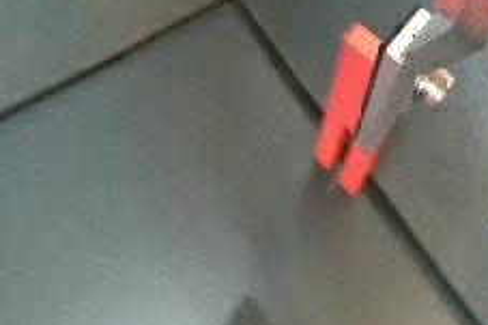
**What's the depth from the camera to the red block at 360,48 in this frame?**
Maybe 19.4 centimetres.

